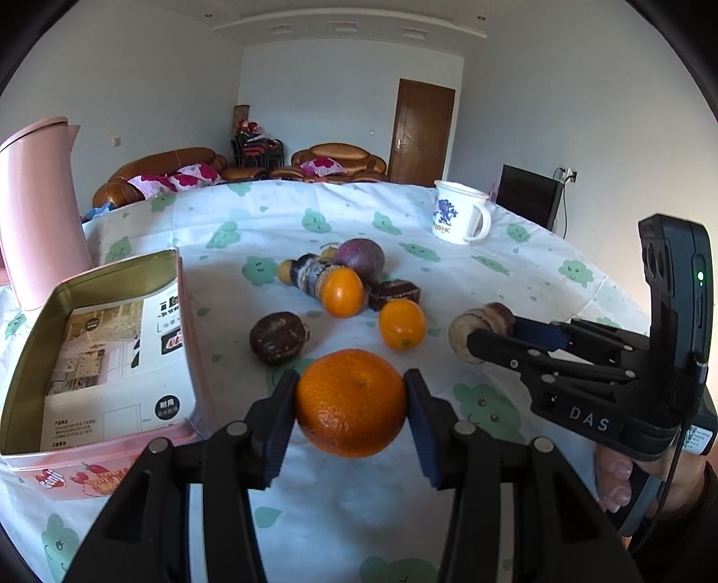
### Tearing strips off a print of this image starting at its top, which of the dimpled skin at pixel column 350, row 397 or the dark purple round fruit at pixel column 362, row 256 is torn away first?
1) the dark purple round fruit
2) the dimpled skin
1) the dark purple round fruit

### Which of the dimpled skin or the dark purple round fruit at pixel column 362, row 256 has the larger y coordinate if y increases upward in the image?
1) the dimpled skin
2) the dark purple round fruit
2) the dark purple round fruit

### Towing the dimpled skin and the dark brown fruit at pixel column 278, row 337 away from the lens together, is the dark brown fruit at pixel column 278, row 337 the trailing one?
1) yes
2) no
2) no

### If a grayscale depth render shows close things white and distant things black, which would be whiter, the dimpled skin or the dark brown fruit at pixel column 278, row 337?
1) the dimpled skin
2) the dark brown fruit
1) the dimpled skin

